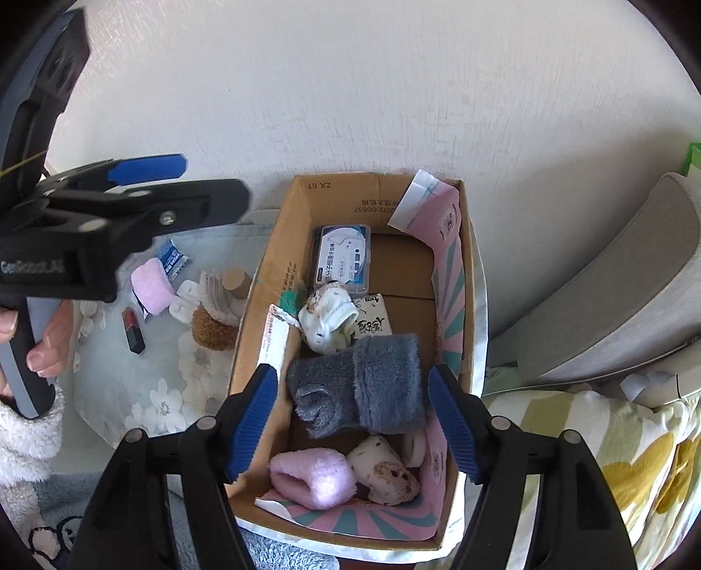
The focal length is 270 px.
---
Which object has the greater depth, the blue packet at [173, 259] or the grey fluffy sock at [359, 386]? the blue packet
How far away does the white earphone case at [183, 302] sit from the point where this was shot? 32 cm
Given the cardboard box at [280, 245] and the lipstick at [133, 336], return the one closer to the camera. the cardboard box
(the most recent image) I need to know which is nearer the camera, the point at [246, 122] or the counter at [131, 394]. the point at [246, 122]
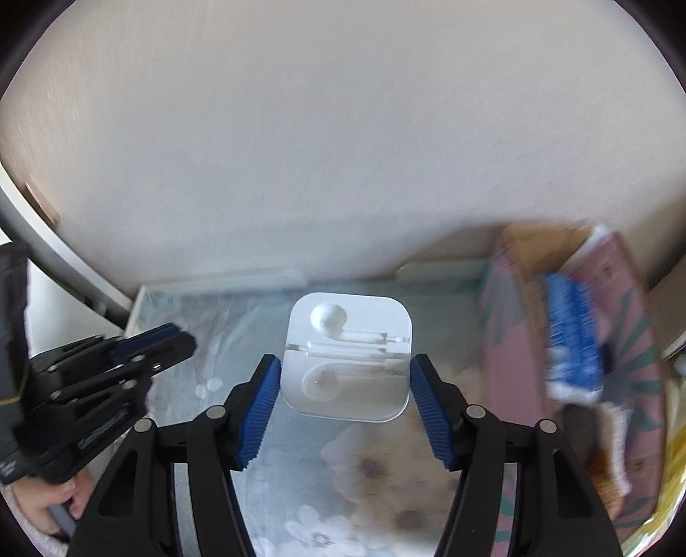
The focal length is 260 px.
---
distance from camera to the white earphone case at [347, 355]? 11 cm
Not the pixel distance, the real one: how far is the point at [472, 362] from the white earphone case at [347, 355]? 18 cm
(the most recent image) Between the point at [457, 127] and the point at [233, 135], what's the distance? 14 cm
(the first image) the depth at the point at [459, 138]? 18 cm
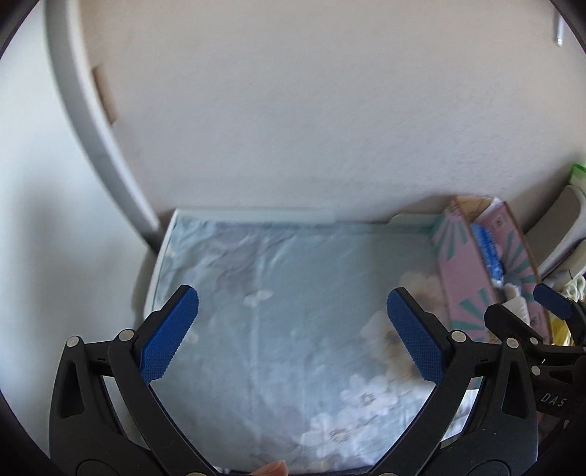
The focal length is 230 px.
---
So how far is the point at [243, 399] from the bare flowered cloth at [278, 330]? 12 cm
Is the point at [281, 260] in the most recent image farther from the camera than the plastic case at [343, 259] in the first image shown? yes
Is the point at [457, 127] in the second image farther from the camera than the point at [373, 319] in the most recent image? no
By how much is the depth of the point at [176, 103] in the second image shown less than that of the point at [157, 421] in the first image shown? 15 cm
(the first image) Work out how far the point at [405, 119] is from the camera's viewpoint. 18 cm
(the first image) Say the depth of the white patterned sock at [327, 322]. 25 cm
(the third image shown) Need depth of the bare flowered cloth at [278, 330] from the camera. 30 cm
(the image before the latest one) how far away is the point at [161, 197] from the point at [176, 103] 9 cm
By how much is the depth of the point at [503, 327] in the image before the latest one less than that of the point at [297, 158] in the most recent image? 8 cm
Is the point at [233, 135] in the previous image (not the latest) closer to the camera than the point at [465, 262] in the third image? yes
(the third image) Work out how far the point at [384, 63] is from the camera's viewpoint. 17 cm
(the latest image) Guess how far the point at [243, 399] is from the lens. 24 cm
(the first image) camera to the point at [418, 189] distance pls 24 cm
